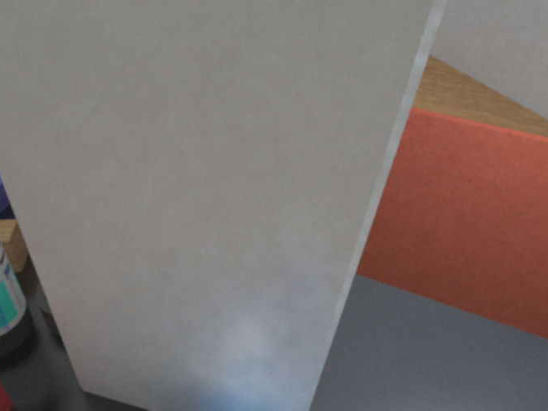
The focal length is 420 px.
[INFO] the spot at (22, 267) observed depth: 65 centimeters
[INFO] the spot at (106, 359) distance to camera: 45 centimeters
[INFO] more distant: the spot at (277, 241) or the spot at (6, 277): the spot at (6, 277)
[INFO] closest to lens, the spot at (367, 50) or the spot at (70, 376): the spot at (367, 50)
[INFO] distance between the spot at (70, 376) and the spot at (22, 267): 22 centimeters
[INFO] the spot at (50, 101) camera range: 26 centimeters
